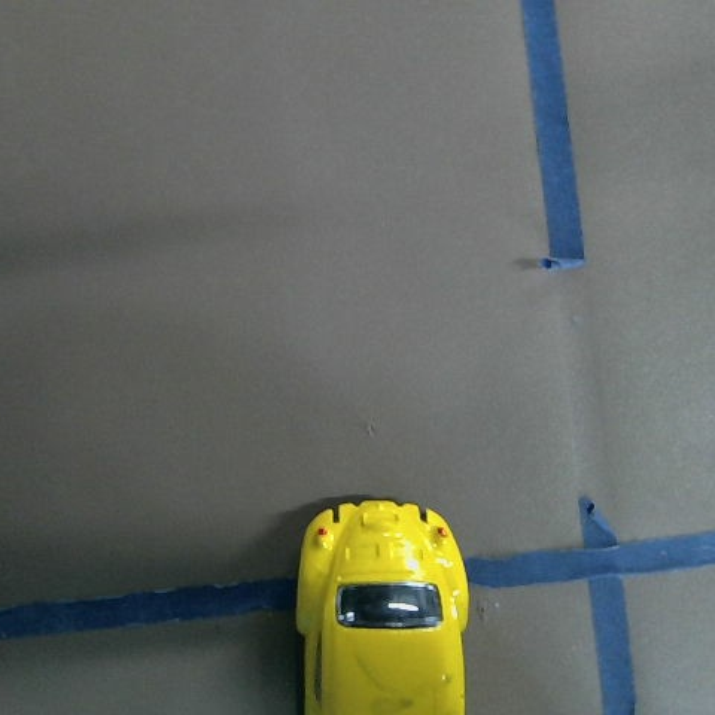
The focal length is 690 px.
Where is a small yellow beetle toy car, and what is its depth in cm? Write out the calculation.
Pixel: (385, 581)
Edge pixels: (297, 607), (468, 607)
Apparent span = 468 - 297 = 171 px
Real span ≈ 4.6 cm
Distance from the camera = focal length × real span / apparent span = 690 × 4.6 / 171 = 18.6 cm
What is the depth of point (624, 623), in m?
0.20
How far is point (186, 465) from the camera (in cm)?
20.7
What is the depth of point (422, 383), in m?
0.21
